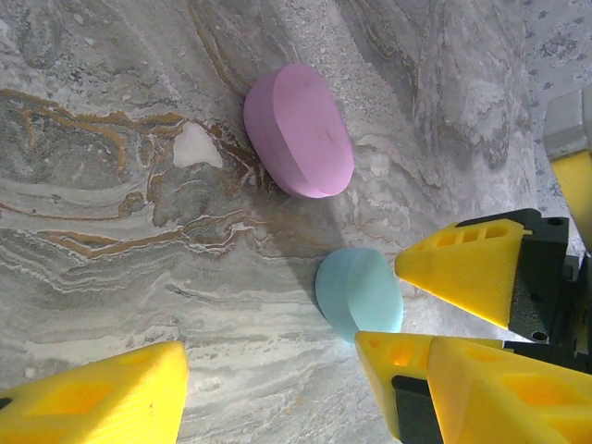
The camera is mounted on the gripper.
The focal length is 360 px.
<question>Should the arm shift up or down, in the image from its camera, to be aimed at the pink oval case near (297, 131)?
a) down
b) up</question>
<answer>b) up</answer>
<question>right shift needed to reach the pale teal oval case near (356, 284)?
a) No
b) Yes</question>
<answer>b) Yes</answer>
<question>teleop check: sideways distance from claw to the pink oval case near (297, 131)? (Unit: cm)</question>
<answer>0.4 centimeters left.</answer>
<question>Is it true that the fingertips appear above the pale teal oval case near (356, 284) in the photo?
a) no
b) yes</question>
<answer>a) no</answer>
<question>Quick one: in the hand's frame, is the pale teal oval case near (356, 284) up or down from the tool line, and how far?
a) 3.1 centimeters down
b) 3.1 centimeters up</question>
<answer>a) 3.1 centimeters down</answer>
